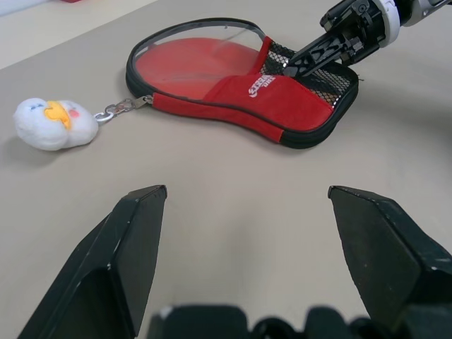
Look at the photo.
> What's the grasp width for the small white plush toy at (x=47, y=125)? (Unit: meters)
0.042 meters or so.
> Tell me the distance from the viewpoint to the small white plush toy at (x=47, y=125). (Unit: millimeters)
It's 229 millimeters away.
